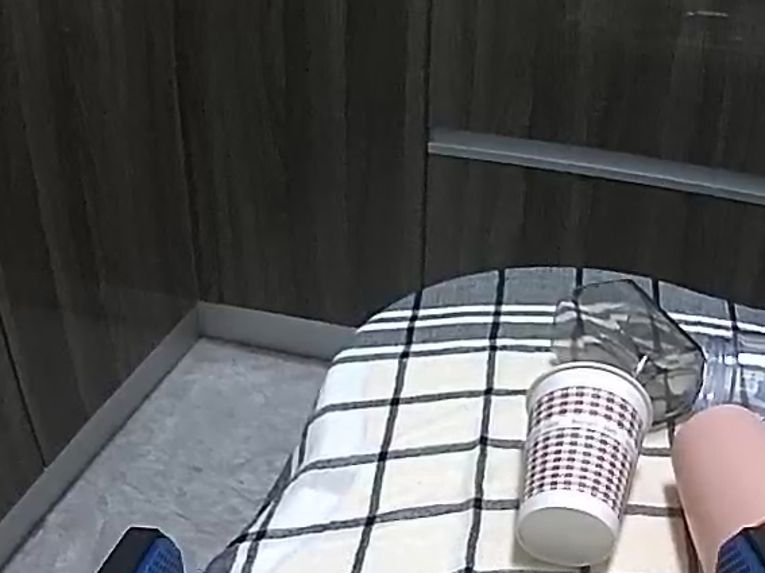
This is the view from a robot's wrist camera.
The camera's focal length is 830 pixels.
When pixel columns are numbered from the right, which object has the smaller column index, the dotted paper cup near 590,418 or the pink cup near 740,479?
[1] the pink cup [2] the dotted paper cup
1
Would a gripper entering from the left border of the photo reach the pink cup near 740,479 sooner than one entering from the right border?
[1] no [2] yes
1
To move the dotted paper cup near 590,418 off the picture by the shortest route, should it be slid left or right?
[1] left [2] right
2
